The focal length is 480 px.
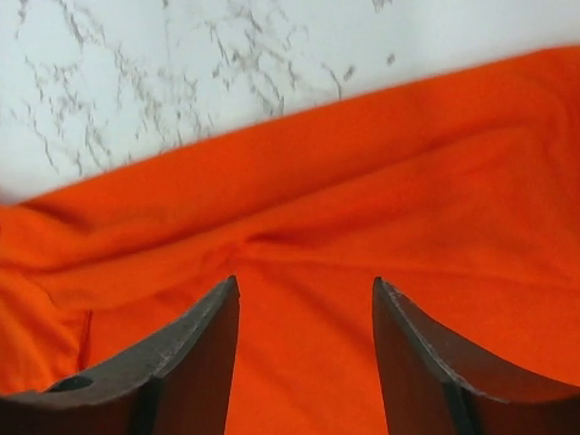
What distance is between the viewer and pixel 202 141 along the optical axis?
32.7 centimetres

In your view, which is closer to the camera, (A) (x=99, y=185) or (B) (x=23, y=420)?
(B) (x=23, y=420)

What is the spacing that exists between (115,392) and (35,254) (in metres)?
0.332

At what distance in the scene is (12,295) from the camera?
1.199ft

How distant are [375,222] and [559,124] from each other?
11.3 centimetres

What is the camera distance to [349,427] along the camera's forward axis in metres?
0.286

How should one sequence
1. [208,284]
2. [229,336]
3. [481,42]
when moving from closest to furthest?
[229,336]
[481,42]
[208,284]

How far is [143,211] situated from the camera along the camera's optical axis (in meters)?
0.335

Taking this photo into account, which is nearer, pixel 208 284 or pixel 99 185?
pixel 208 284

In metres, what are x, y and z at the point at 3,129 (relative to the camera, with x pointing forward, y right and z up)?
(0.394, -0.232, 0.071)

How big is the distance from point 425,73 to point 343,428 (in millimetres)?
220

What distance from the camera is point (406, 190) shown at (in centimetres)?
27.7

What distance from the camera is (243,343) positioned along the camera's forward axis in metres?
0.313

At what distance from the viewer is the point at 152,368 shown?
8.3cm

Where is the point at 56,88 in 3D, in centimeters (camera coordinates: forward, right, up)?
(37.7, -18.1, 10.0)

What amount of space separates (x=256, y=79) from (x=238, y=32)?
0.120 ft

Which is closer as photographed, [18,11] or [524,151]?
[524,151]

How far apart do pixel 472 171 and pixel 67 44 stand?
12.37 inches

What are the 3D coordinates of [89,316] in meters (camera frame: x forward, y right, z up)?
(0.353, -0.147, -0.072)

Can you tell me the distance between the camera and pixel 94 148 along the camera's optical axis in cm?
36.2

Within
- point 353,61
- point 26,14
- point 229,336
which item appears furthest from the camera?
point 26,14

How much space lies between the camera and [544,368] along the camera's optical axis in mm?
249

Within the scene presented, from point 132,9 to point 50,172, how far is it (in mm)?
138
